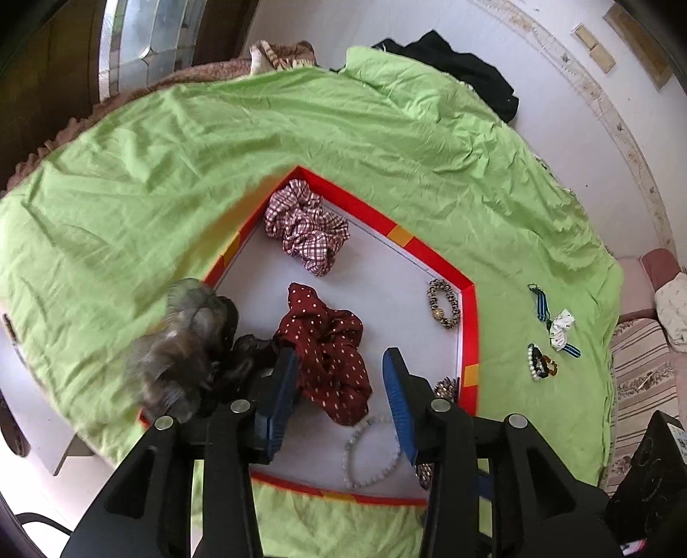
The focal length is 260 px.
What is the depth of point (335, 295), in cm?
23.4
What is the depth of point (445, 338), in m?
0.276
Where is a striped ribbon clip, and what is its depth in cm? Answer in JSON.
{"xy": [555, 322], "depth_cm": 41.0}
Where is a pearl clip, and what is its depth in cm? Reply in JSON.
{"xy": [541, 362], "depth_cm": 35.0}
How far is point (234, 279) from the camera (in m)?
0.195
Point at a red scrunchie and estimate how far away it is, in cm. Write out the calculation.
Position in the image: (330, 351)
Edges: (297, 283), (360, 421)
Span in pixels = √((360 - 297)² + (421 - 283)²) = 152 px
Physical span ≈ 10.5 cm
Distance = focal length × physical span / span in pixels = 260 × 10.5 / 152 = 18.0 cm
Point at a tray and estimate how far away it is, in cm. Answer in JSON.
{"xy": [469, 316], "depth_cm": 29.5}
